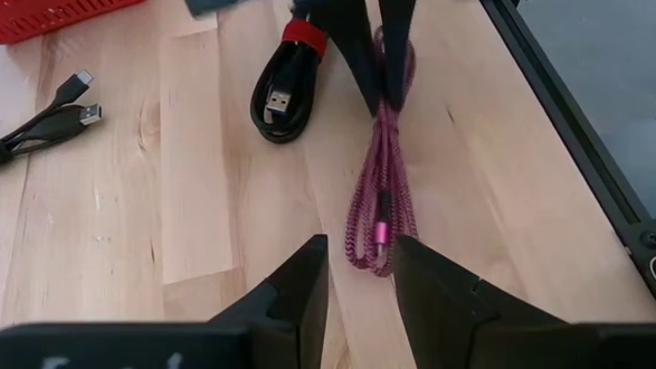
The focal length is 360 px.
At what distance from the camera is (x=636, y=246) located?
17.9 centimetres

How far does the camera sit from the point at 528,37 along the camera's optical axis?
0.24 m

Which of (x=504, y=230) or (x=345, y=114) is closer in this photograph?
(x=504, y=230)

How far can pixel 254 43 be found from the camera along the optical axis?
27.0cm

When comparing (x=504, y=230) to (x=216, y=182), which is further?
(x=216, y=182)

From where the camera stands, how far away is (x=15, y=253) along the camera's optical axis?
8.42 inches

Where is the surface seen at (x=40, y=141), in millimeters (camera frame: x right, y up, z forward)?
(-198, 30, 248)

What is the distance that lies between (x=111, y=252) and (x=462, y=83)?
0.785ft

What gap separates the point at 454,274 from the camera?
0.08 meters

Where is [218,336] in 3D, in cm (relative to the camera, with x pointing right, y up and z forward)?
(-1.1, -1.5, 3.5)

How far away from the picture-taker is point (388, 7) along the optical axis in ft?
0.57

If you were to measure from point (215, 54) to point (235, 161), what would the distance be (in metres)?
0.10

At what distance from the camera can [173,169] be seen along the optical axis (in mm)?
229

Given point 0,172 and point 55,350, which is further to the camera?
point 0,172

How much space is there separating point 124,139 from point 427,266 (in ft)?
0.76

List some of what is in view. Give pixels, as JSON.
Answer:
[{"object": "pink braided USB cable", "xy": [382, 192]}, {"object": "red band", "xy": [305, 35]}]

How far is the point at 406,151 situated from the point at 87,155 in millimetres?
208

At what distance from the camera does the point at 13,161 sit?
24.4 centimetres
